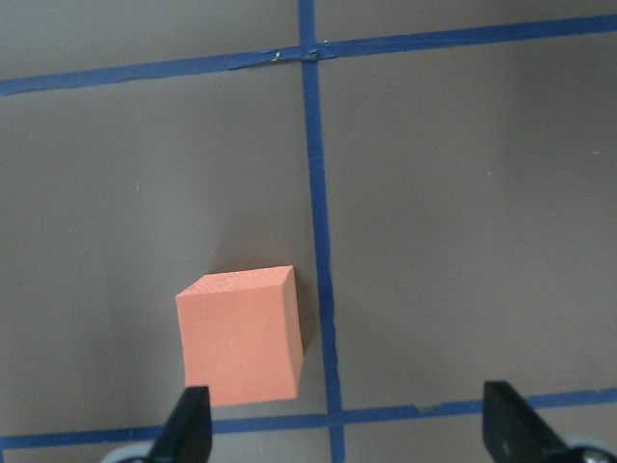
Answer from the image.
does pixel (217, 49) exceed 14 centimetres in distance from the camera Yes
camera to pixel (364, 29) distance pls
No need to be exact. About 28 centimetres
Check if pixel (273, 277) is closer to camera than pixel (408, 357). Yes
